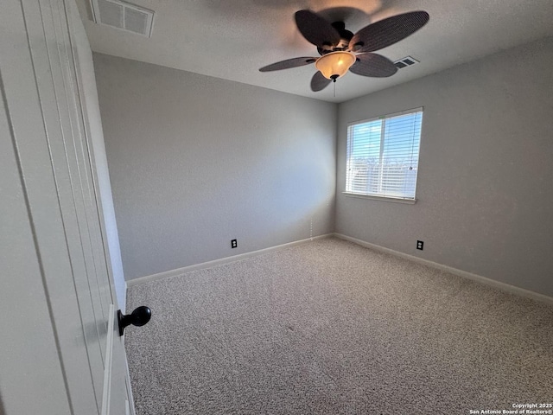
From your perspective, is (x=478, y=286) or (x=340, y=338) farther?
(x=478, y=286)

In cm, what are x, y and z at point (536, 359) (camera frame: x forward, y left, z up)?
(149, -169, -99)

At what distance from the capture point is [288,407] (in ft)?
4.06

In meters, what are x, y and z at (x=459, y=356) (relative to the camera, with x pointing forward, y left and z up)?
(1.53, -1.22, -0.99)

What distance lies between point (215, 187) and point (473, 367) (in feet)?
9.14

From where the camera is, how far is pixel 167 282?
8.51 ft

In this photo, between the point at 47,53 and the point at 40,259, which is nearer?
the point at 40,259

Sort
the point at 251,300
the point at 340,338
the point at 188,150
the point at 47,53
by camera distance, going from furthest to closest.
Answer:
the point at 188,150 > the point at 251,300 > the point at 340,338 > the point at 47,53

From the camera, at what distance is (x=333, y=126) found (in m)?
3.86

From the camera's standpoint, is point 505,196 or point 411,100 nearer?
point 505,196

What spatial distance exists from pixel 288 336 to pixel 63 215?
1.76 meters

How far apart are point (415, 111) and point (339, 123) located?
124 cm

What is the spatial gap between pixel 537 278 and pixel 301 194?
2695mm

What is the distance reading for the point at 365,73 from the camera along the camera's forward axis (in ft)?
6.59

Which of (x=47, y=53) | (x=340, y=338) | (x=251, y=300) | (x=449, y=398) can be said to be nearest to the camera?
(x=47, y=53)

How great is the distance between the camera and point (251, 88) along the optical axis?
2984mm

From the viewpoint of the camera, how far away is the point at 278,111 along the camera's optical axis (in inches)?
128

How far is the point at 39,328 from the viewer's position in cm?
21

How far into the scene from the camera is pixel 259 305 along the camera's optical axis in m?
2.13

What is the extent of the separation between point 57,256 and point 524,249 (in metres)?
3.27

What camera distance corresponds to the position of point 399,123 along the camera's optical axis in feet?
10.0

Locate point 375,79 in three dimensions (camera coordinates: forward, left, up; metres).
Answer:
(2.83, -1.22, 1.57)

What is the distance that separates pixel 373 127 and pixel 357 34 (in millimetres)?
2083
